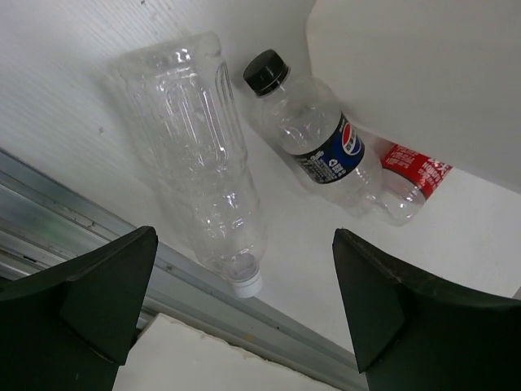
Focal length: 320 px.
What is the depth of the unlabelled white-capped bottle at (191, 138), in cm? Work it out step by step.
Actual size ~ 19.8 cm
Endpoints: (165, 42), (231, 286)
Size in pixels = sqrt((231 - 165)**2 + (286 - 42)**2) = 253 px
Depth = focal length * actual size / size in pixels = 320 * 19.8 / 253 = 25.0 cm
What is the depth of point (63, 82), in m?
0.201
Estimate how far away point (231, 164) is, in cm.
27.7
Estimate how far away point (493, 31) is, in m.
0.134
